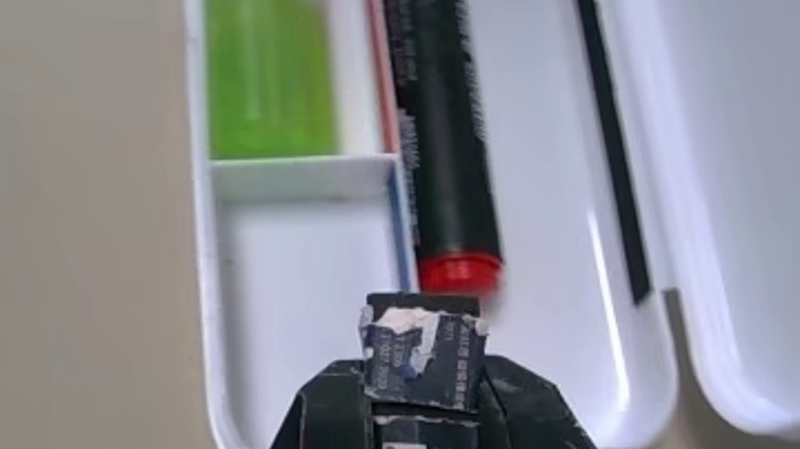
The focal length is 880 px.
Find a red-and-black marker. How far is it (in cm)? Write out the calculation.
Position in the image: (425, 12)
Opposite edges: (389, 56), (469, 45)
Apparent span = sqrt((469 - 389)**2 + (56 - 45)**2) = 81 px
Actual span ~ 1.6 cm
Depth = focal length * actual span / apparent span = 880 * 1.6 / 81 = 17.4 cm
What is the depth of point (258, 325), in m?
0.169
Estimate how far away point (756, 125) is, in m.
0.159
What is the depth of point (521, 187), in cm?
18.1
